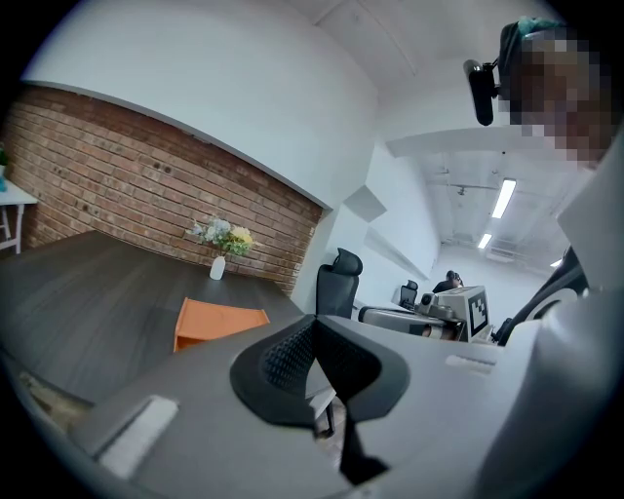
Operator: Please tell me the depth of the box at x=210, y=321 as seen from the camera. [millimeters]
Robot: About 302 millimeters from the camera.
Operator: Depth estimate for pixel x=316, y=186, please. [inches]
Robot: The depth is 37.0 inches.
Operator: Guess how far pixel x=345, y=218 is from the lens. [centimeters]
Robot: 109.4 centimeters or so.
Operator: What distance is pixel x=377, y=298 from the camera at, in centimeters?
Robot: Maybe 221.9 centimeters.
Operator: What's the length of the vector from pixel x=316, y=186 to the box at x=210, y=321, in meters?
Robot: Best guess: 0.914 meters.
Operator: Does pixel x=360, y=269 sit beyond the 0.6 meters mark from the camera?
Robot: yes
